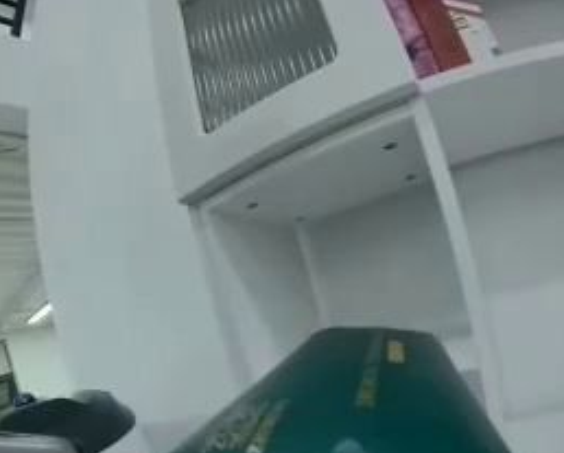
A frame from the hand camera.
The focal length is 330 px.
[INFO] camera range to the spot at pixel column 361, row 136 (inches): 13.3
[INFO] measured distance the spot at pixel column 361, row 136 to the spot at pixel column 541, row 333 (inches): 15.9
[INFO] camera range gap the spot at pixel column 73, row 329 over the spot at pixel column 239, row 434 (inches): 40.9
